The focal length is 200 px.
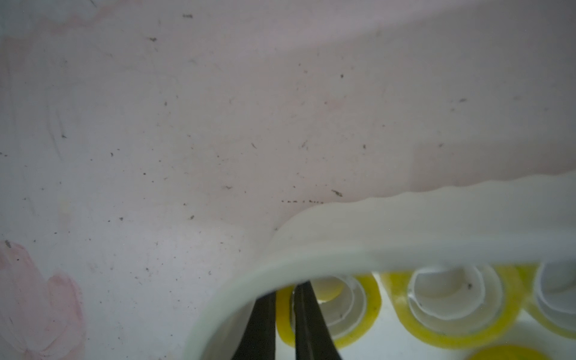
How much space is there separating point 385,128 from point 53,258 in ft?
0.755

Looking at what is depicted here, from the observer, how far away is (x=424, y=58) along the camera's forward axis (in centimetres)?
8.6

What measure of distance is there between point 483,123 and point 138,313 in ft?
0.736

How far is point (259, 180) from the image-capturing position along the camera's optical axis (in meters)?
0.108

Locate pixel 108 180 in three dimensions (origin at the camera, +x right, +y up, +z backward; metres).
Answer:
(-0.108, -0.003, -0.124)

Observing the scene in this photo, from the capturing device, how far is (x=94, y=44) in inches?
4.27

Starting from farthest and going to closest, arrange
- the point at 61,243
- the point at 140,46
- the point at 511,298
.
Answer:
the point at 61,243 → the point at 140,46 → the point at 511,298

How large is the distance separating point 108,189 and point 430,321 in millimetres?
182

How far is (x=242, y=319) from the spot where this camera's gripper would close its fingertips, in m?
0.033

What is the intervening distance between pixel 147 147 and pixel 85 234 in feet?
0.256

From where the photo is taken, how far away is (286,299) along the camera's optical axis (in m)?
0.086

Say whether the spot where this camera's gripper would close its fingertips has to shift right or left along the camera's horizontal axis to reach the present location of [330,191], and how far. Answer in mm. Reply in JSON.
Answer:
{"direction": "right", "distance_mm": 23}

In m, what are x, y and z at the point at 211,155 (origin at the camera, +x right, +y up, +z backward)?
(-0.040, 0.010, -0.110)

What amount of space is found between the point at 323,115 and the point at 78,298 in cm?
20.9

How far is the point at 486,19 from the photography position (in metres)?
0.081

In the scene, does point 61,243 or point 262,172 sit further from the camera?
point 61,243

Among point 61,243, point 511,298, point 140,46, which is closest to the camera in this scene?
point 511,298

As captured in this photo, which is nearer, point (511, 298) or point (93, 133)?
point (511, 298)

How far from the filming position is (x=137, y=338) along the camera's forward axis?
0.146 m

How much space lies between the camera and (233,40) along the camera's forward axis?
0.319ft

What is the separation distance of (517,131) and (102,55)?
0.667 feet

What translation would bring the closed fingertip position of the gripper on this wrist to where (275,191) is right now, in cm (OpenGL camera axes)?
(-0.5, 4.2, -1.3)

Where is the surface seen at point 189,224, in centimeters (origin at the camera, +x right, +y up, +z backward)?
(-5.7, -2.7, -12.0)

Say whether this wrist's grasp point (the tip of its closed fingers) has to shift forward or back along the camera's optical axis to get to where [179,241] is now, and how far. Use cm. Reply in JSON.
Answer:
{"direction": "forward", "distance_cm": 2.9}

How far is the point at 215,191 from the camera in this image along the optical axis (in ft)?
0.373

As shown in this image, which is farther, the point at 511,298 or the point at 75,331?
the point at 75,331

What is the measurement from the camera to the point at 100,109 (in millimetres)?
115
